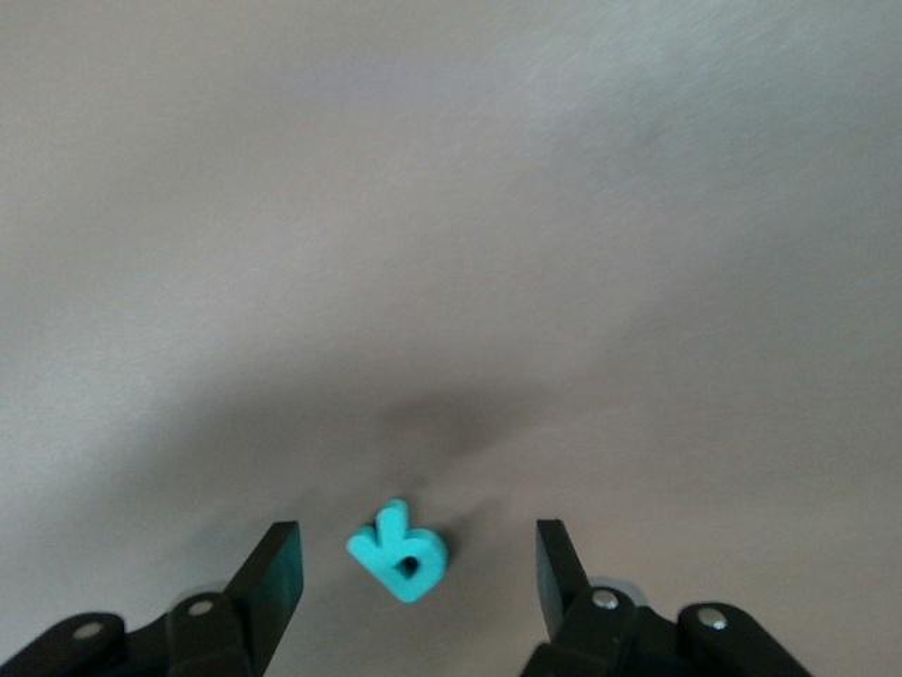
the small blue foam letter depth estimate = 20.4cm.
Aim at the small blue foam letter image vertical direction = Down.
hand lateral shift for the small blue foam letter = Left 0.7cm.
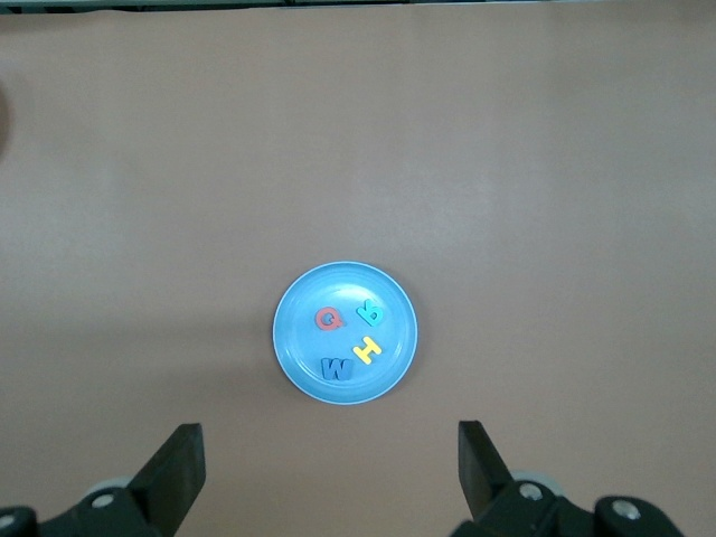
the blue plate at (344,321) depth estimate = 61.2cm.
